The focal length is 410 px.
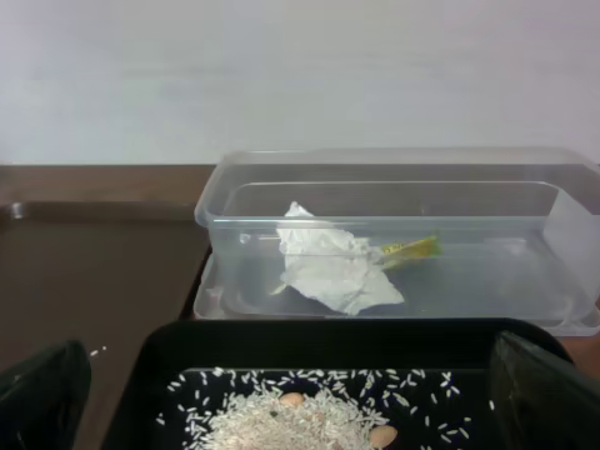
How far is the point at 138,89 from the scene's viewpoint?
1.851 ft

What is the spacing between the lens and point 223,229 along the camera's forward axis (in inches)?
11.50

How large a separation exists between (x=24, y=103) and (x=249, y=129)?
1.121 ft

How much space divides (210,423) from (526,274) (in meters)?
0.300

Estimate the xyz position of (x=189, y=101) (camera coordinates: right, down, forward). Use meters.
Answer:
(-0.158, -0.176, 0.570)

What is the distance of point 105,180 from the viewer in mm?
573

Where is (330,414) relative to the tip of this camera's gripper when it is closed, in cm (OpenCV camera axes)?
(2.4, 8.5, 16.2)

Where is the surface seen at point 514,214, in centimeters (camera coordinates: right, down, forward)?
(20.3, -1.0, 39.3)

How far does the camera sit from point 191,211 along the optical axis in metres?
0.473

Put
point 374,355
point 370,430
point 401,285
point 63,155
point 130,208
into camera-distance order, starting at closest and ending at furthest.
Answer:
point 370,430, point 374,355, point 401,285, point 130,208, point 63,155

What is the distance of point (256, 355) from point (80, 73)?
1.628 ft

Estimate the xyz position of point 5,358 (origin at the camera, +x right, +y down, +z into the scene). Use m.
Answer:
(-0.224, 0.102, 0.296)

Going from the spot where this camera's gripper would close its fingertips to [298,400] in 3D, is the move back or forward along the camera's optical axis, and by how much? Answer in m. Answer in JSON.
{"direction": "forward", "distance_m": 0.171}

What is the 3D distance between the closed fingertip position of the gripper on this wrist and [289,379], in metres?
0.200

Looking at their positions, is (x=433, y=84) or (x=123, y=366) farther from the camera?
(x=433, y=84)

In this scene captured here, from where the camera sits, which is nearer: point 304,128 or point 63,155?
point 304,128

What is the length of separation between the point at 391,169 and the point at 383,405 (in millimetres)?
208

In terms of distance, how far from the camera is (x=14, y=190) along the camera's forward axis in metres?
0.551

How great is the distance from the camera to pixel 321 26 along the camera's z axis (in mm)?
515

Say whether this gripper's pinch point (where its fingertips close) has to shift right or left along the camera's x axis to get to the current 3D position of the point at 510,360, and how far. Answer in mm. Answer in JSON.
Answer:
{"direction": "right", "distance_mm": 48}

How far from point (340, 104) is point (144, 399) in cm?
44.1

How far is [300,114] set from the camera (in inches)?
22.43

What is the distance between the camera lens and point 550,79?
0.532m

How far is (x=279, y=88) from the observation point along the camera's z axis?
1.817 ft

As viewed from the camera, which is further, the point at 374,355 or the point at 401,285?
the point at 401,285

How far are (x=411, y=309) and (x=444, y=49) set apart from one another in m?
0.359

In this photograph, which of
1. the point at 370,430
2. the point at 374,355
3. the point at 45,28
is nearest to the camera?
the point at 370,430
